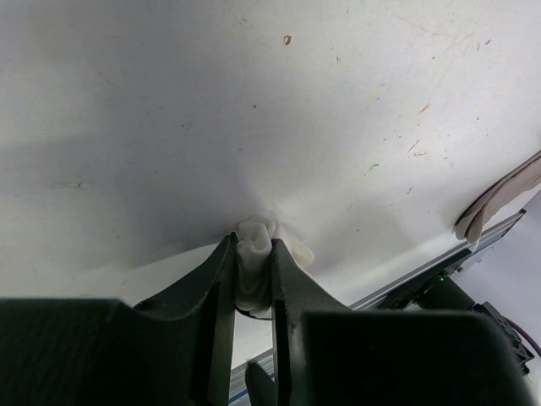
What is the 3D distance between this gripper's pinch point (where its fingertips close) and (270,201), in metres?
0.021

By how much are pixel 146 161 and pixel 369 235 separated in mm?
195

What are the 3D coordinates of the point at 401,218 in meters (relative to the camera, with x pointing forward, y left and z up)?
(0.269, -0.107, -0.011)

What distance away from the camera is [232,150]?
0.119 meters

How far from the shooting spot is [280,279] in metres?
0.094

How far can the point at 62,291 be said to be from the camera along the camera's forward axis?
0.396ft

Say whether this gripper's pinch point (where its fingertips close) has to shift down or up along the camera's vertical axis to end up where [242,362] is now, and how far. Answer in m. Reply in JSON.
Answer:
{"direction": "down", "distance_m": 0.125}

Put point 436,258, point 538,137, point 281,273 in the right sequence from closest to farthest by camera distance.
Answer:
1. point 281,273
2. point 538,137
3. point 436,258

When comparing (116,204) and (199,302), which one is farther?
(116,204)

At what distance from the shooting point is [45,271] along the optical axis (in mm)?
110

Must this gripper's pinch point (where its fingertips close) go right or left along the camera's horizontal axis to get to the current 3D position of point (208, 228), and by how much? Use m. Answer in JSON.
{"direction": "left", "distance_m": 0.020}

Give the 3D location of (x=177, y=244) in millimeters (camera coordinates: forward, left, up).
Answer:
(139, 38, -17)

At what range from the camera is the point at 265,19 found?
0.304ft

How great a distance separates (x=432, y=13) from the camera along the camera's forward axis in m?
0.128

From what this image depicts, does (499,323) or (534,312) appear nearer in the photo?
(499,323)

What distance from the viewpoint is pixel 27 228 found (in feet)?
0.317

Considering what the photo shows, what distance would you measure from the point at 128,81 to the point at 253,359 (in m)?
0.289

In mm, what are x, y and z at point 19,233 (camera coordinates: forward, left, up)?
(96, 73, -8)

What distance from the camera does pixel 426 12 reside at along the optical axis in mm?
126

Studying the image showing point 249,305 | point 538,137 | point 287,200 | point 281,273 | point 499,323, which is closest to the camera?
point 281,273

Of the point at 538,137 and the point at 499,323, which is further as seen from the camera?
the point at 499,323

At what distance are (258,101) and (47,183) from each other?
0.222 feet

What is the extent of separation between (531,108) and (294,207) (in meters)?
0.230

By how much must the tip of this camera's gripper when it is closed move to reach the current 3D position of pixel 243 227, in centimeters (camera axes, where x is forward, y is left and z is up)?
(0.2, 0.6, 0.8)

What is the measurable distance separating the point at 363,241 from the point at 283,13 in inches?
7.71

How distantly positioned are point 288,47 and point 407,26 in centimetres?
5.5

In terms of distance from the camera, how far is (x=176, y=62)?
8.7 cm
